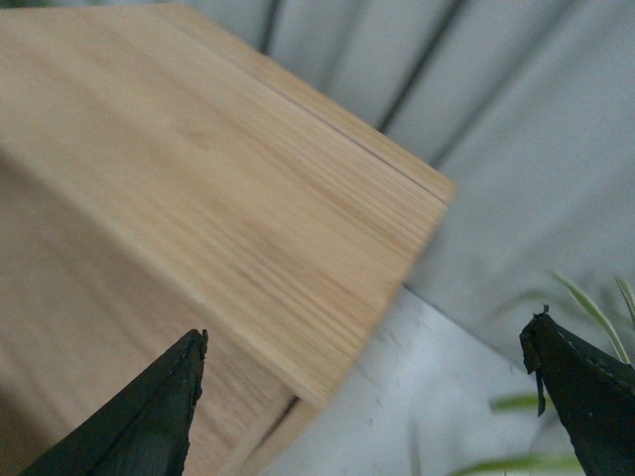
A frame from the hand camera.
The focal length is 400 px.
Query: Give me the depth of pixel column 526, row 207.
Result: 0.406m
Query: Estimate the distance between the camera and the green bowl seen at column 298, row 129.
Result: I don't see the green bowl anywhere in the frame.
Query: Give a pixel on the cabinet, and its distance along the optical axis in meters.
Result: column 229, row 208, 0.242m
